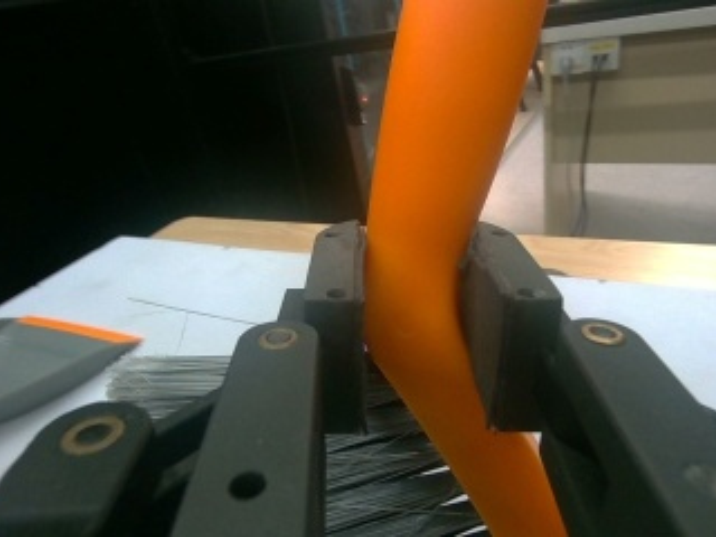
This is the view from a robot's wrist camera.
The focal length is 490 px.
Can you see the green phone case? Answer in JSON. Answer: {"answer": false}
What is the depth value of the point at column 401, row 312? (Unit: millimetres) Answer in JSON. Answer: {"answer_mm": 94}
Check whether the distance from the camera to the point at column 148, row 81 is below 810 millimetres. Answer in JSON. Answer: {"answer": false}
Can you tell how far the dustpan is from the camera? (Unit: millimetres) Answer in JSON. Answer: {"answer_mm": 444}
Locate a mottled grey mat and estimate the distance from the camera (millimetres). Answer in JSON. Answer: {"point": null, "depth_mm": null}
